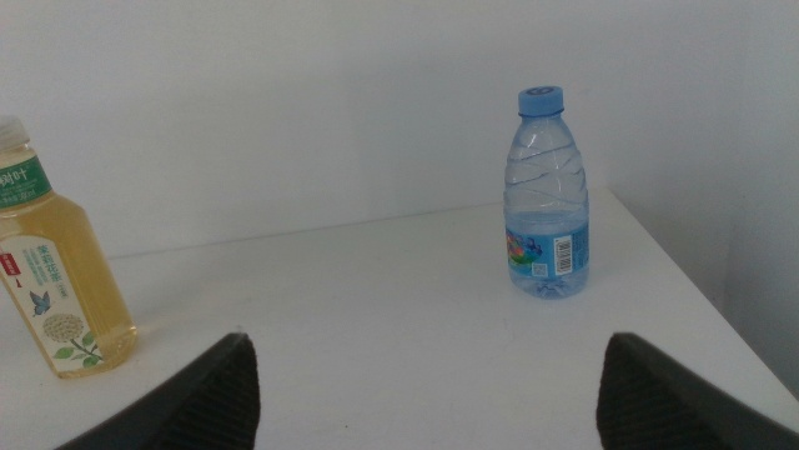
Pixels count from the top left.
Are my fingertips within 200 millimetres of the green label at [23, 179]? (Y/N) N
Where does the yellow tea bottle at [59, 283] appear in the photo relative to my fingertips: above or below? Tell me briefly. The yellow tea bottle at [59, 283] appears above the fingertips in the photo.
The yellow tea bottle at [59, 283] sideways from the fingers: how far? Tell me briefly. Best guess: 263 millimetres left.
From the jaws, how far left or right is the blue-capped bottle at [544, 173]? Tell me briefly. 97 millimetres right to line up with the blue-capped bottle at [544, 173].
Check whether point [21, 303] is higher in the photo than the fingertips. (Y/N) Y.
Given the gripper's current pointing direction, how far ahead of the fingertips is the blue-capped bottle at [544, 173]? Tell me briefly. It's 295 millimetres.
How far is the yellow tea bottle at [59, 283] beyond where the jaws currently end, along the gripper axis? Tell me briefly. The yellow tea bottle at [59, 283]: 283 millimetres.
